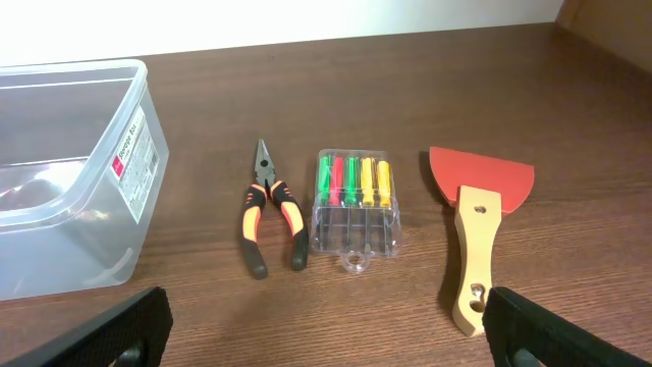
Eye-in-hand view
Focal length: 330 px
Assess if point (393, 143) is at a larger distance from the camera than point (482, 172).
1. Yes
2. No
1

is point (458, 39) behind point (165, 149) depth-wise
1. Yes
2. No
1

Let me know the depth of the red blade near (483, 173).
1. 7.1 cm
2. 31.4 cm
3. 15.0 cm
2

